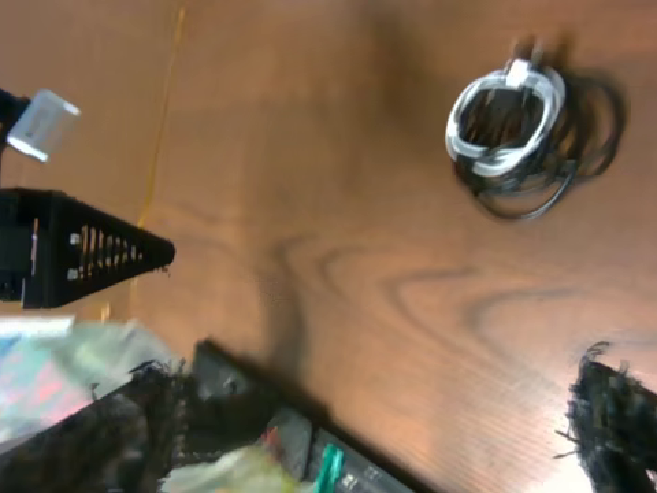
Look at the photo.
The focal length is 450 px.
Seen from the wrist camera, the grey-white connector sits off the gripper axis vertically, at 3.0 cm up.
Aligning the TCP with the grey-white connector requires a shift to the left.
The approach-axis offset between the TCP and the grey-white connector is 20.9 cm.
